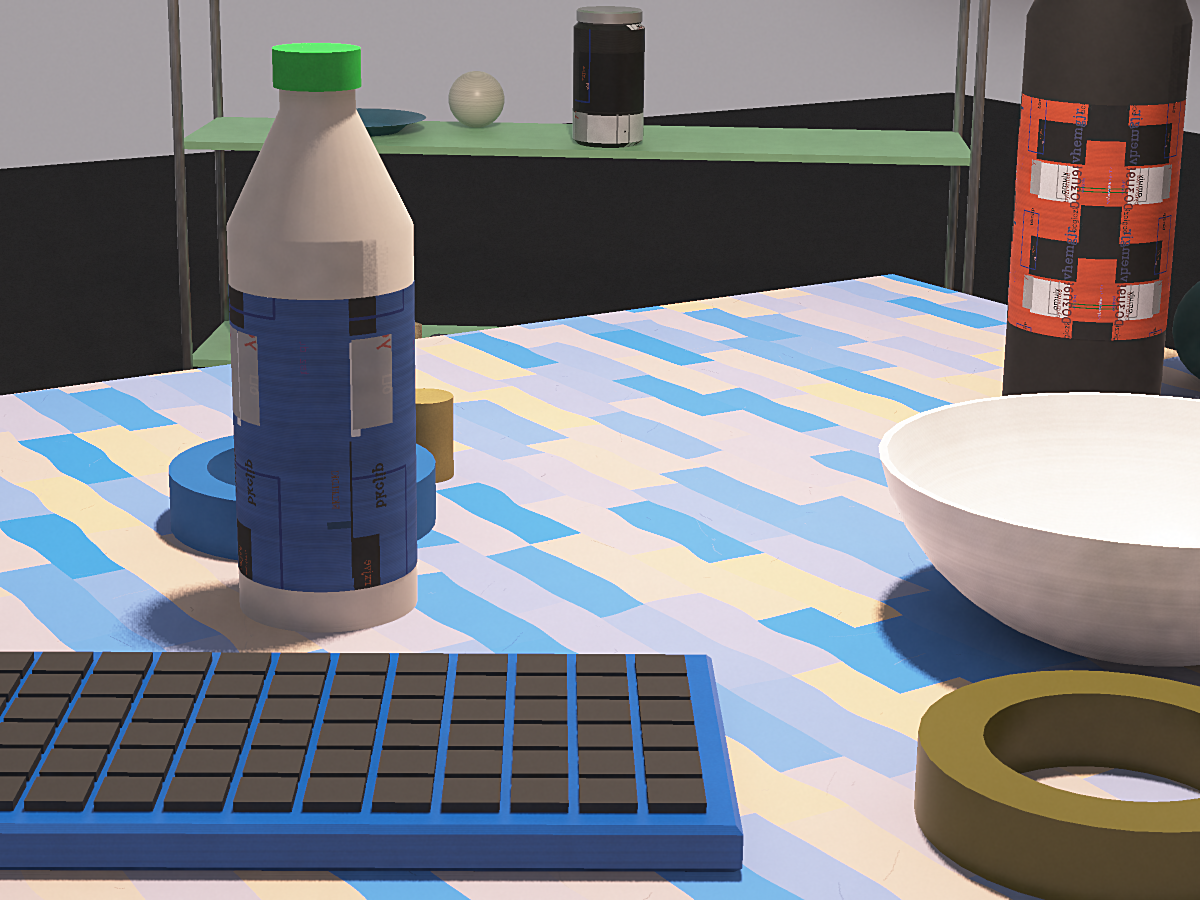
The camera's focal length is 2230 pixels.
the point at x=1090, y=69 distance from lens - 40.0 in
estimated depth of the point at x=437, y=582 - 32.8 in
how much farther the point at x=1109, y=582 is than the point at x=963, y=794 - 3.8 in
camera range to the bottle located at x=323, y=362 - 29.7 in
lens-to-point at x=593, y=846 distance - 23.9 in
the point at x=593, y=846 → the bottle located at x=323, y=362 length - 8.7 in
